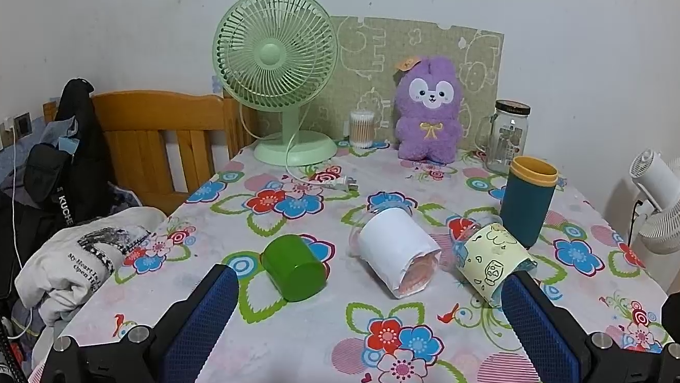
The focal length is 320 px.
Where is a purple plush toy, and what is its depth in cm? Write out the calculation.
Position in the image: (429, 92)
Edge pixels: (398, 109), (459, 109)
Span in the image = 459 - 398 = 61 px
Physical span ≈ 12.6 cm
Depth = focal length · physical span / span in the image = 320 · 12.6 / 61 = 66.1 cm
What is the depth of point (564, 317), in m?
0.075
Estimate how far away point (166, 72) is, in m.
0.693
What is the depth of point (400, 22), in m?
0.633
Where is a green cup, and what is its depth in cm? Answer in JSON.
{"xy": [532, 178], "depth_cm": 34.5}
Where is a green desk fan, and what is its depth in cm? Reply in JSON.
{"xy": [274, 44], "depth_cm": 46.0}
